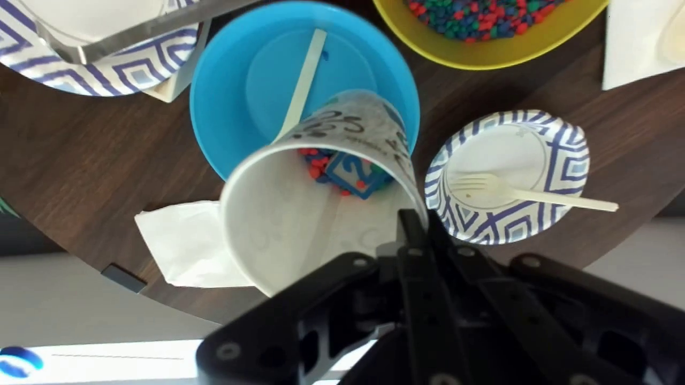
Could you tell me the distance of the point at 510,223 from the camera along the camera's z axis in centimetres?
41.4

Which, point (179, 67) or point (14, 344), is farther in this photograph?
point (14, 344)

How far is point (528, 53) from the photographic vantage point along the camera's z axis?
0.275 metres

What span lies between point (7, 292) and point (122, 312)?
394 millimetres

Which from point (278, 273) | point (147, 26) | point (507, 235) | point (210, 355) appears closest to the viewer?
point (210, 355)

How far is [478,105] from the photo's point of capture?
1.197ft

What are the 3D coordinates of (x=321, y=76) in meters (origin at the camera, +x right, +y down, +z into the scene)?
(-0.021, -0.104, 0.347)

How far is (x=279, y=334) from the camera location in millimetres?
90

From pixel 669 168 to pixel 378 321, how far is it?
1.411 feet

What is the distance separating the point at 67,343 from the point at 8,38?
911 mm

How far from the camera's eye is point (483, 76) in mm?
349

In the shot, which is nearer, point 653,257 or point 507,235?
point 507,235

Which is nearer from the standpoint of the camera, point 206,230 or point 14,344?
point 206,230

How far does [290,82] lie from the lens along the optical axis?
0.350 m

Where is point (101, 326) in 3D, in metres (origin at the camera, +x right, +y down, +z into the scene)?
(-0.583, 0.317, 0.939)

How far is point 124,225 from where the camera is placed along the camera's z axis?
0.450 metres

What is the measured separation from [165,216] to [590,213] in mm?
471

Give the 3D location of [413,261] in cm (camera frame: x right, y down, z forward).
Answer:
(2.1, 2.1, 12.2)

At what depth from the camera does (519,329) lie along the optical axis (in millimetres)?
86

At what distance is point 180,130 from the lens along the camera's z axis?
15.05 inches

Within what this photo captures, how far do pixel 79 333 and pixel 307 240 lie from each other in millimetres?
1002

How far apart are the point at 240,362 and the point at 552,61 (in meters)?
0.361

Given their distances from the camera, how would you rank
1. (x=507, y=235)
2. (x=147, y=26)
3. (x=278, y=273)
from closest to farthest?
(x=278, y=273) → (x=147, y=26) → (x=507, y=235)
